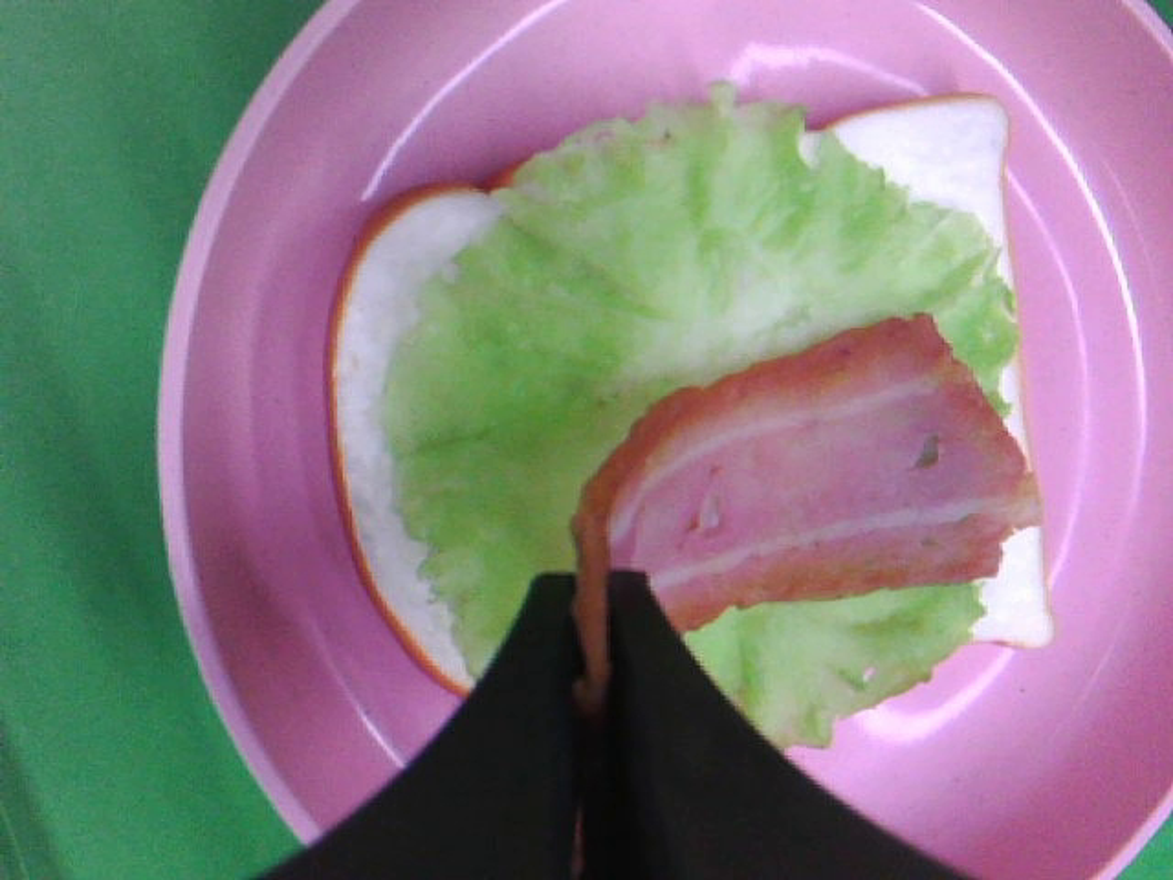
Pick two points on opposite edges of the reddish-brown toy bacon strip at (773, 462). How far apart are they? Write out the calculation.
Actual size ≈ 4.1 cm
Edge pixels: (746, 373), (816, 599)
Apparent size = √((816 − 746)² + (599 − 373)²) = 237 px
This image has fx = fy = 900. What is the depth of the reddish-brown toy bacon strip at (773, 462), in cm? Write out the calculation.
Depth = focal length × actual size ÷ apparent size = 900 × 4.1 ÷ 237 = 15.6 cm
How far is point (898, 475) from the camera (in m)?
0.156
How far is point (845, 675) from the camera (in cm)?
16.7
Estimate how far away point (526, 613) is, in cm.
10.4
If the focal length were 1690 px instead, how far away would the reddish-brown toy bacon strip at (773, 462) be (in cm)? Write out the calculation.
Depth = focal length × actual size ÷ apparent size = 1690 × 4.1 ÷ 237 = 29.2 cm
